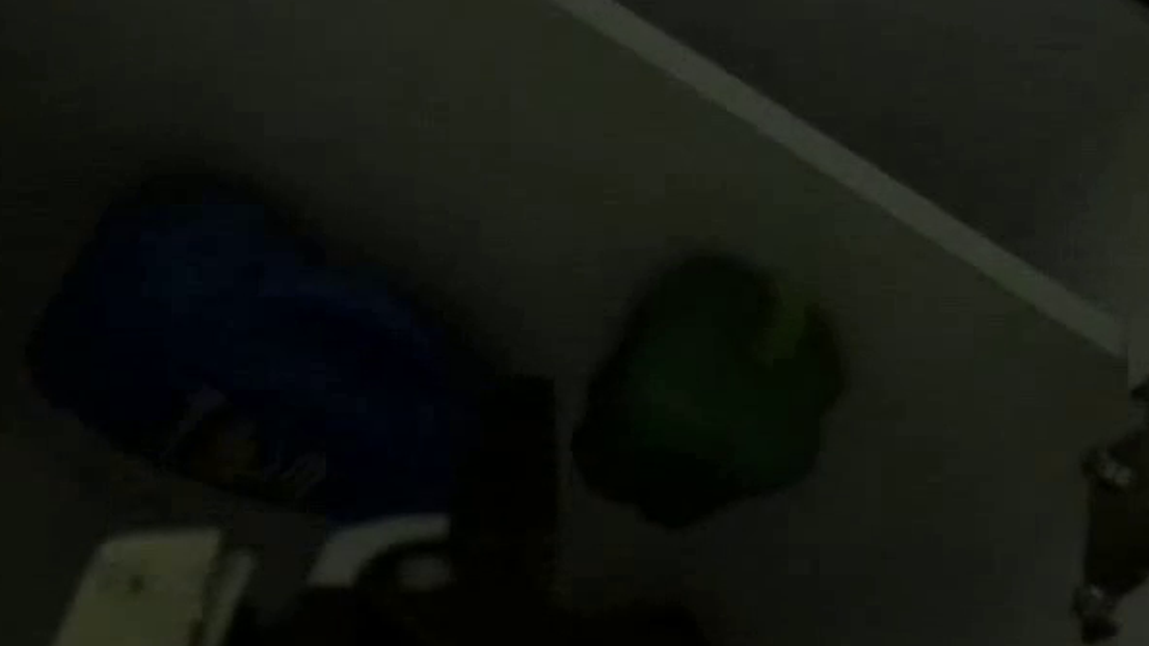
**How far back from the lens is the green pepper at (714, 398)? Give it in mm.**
roughly 285 mm

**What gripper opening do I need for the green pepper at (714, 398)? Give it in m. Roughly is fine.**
roughly 0.05 m

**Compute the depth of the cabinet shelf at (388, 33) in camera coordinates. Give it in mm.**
roughly 270 mm

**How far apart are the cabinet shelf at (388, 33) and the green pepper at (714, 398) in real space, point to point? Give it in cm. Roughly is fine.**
roughly 10 cm

